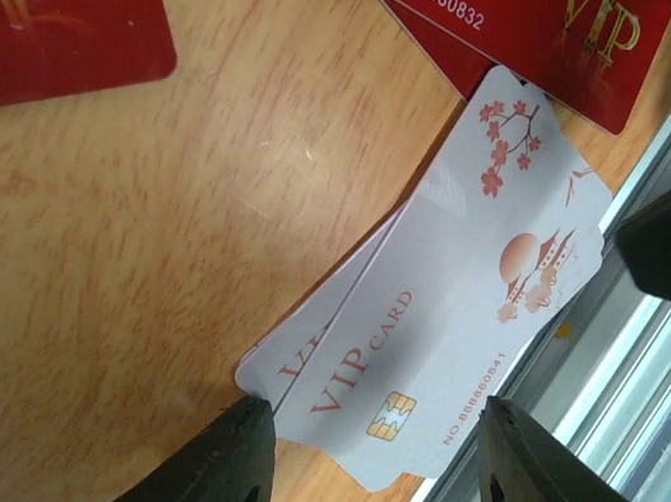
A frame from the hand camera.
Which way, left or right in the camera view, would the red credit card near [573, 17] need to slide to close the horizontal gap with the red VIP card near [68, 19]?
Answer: left
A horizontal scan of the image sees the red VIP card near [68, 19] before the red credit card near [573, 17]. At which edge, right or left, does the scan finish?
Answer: right
